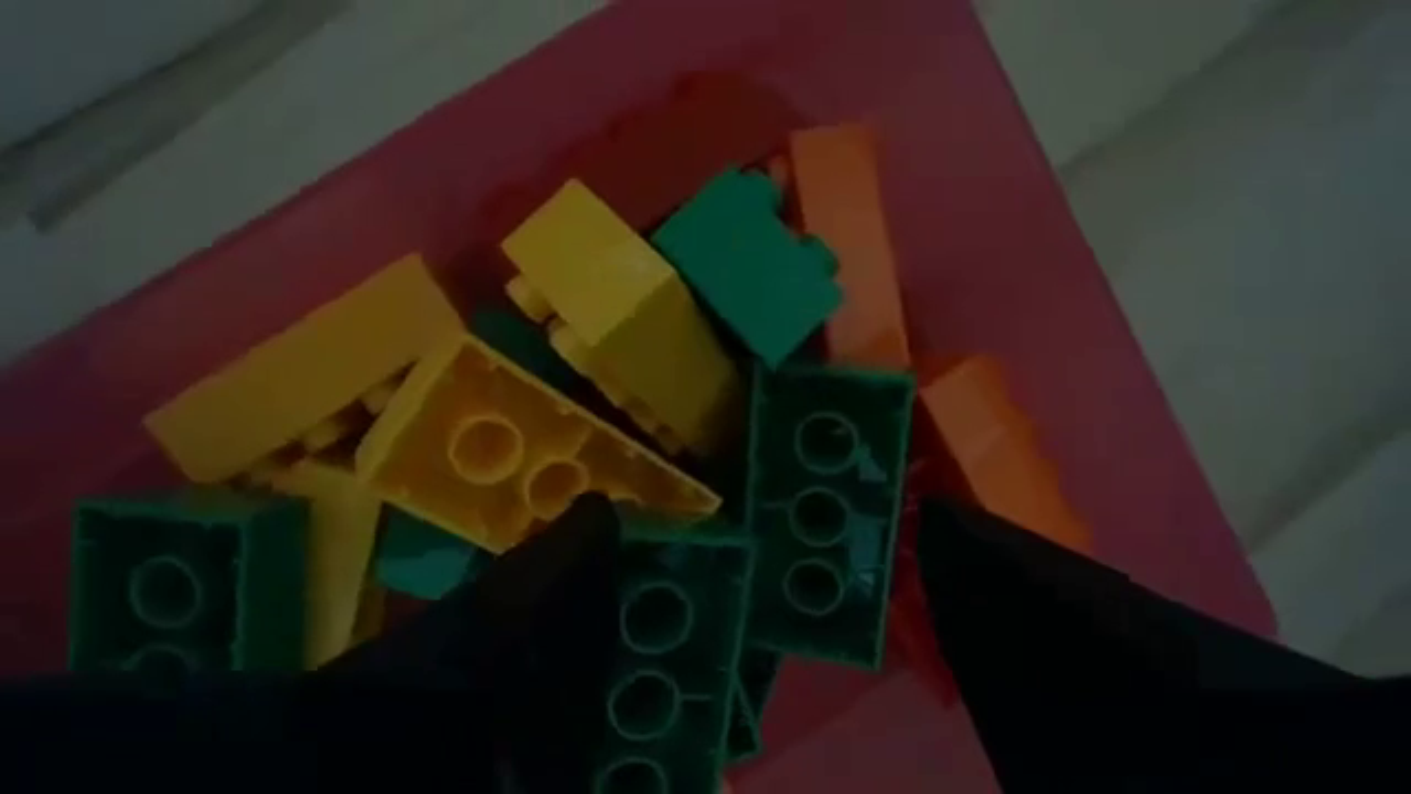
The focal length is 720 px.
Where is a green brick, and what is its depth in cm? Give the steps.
Position in the image: (830, 415)
Edges: (802, 652), (836, 370)
Span in pixels = √((836 − 802)² + (652 − 370)²) = 284 px
True span ≈ 5.6 cm
Distance = focal length × true span ÷ span in pixels = 720 × 5.6 ÷ 284 = 14.2 cm
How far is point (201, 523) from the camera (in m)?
0.125
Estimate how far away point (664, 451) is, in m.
0.150
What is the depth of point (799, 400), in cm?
14.0
